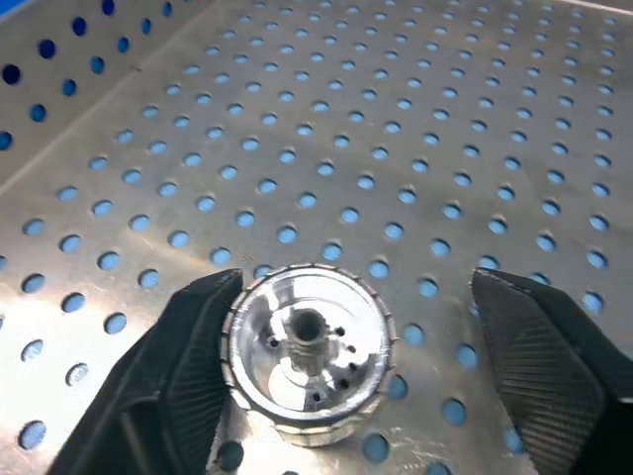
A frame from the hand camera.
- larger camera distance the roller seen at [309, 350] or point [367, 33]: point [367, 33]
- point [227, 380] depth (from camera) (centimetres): 8.1
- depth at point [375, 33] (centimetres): 20.1
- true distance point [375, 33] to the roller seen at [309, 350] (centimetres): 17.8
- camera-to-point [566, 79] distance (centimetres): 18.5
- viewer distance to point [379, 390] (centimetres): 8.2
